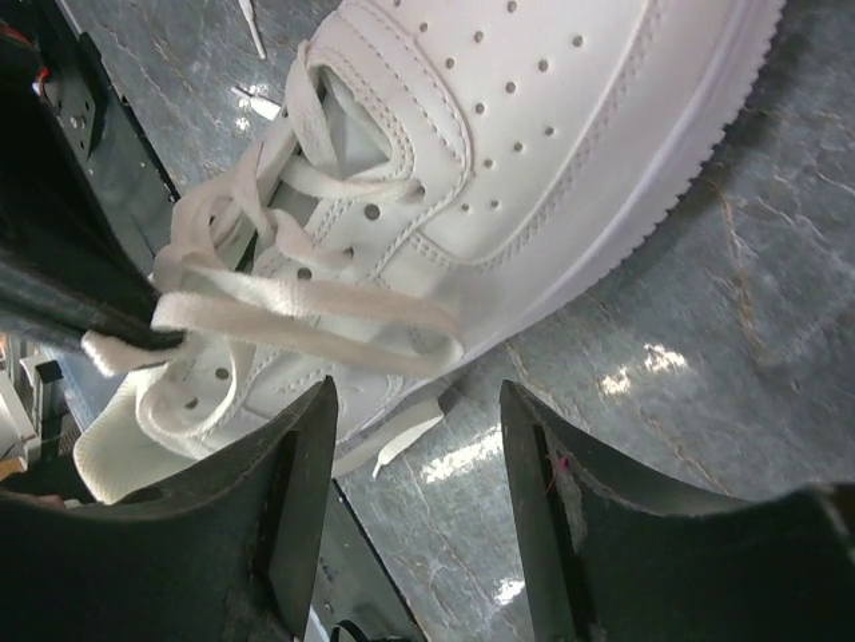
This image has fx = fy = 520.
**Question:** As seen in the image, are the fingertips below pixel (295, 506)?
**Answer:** No.

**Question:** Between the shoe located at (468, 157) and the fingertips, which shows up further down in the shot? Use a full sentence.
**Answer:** In the shot, the fingertips appear further down.

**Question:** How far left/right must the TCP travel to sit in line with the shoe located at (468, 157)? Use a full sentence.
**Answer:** The left-right offset of the shoe located at (468, 157) with respect to the end effector is 1.1 cm to the right.

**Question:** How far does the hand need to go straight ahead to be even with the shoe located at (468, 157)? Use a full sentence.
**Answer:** In the gripper's forward direction, the gap from the tips to the shoe located at (468, 157) measures 1.8 cm.

